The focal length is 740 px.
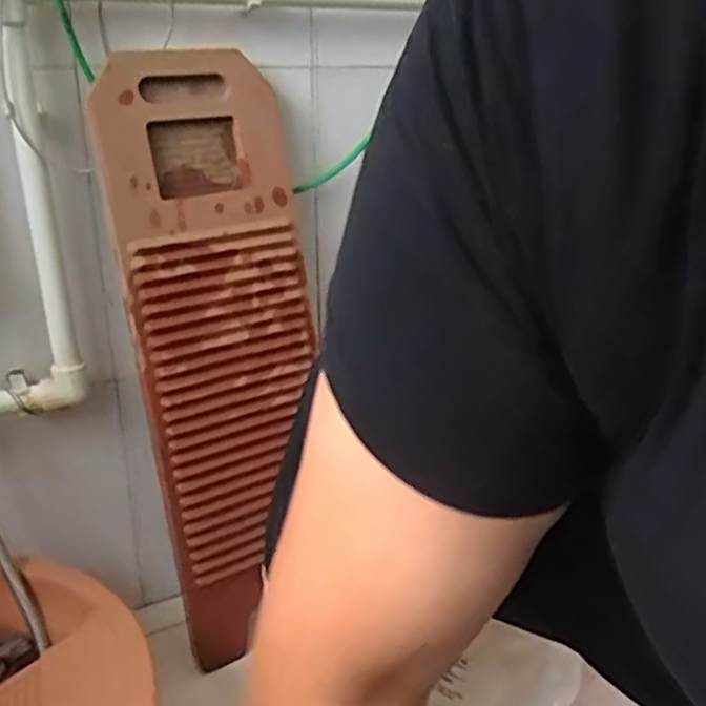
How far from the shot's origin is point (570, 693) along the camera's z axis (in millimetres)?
713

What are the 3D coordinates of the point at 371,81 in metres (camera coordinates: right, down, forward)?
(0.021, -0.311, 0.850)

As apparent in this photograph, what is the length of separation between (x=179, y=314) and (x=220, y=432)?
0.439 ft

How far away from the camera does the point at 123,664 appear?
0.638m

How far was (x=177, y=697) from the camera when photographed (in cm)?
80.9

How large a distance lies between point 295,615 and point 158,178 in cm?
54.1

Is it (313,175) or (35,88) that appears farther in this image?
(313,175)

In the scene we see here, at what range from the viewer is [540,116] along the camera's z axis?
7.74 inches

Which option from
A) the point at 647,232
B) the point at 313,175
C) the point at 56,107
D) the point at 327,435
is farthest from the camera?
the point at 313,175

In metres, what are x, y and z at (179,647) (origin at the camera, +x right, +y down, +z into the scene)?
(-0.205, 0.347, 0.872)

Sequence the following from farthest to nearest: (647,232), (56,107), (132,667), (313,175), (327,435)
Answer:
(313,175), (56,107), (132,667), (327,435), (647,232)

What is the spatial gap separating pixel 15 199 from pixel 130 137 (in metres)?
0.132

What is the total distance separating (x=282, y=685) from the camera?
0.961 ft

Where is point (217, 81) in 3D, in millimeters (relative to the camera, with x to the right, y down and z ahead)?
(-136, -274, 747)

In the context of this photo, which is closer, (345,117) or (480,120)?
(480,120)

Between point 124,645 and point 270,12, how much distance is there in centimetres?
62.7

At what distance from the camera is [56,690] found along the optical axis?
2.109 feet

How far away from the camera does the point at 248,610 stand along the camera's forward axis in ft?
2.788

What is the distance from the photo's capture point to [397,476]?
253 mm

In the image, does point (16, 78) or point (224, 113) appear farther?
point (224, 113)

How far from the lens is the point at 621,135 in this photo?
190 millimetres

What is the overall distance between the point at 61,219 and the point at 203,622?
0.462 metres

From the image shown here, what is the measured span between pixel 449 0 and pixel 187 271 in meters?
0.566
